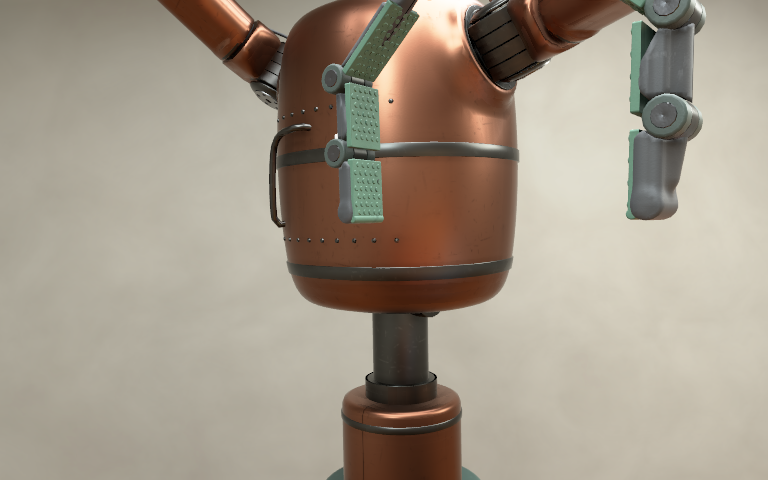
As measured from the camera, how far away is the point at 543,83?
2038mm

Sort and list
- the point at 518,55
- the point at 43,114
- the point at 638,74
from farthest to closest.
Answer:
the point at 43,114 → the point at 518,55 → the point at 638,74

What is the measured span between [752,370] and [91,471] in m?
2.29

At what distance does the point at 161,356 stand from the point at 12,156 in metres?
0.78

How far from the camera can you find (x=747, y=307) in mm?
2141

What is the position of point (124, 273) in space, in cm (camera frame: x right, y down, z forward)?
(-83.0, 10.7, 192.0)

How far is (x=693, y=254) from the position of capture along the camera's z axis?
2.11m

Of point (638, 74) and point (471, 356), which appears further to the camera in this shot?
point (471, 356)

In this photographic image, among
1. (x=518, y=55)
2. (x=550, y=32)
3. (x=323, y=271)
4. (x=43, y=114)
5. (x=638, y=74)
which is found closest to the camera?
(x=638, y=74)

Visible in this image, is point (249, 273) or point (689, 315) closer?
point (249, 273)

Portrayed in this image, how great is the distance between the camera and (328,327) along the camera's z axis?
78.43 inches

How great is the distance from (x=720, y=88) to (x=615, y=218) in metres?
0.59

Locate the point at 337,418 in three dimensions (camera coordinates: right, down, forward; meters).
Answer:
(-0.155, 0.596, 2.006)

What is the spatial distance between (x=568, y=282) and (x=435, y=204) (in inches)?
53.57

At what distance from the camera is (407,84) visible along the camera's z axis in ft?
2.75

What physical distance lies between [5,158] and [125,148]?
0.36 meters

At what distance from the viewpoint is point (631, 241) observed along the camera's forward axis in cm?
208.9

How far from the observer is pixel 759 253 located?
2.14 meters

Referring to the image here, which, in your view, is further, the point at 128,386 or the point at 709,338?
the point at 709,338

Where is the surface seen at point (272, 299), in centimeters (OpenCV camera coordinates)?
(-36.6, 19.5, 197.0)

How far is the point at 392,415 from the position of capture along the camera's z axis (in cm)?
95.8

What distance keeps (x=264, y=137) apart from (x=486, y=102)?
1210mm

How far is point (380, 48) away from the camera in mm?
315
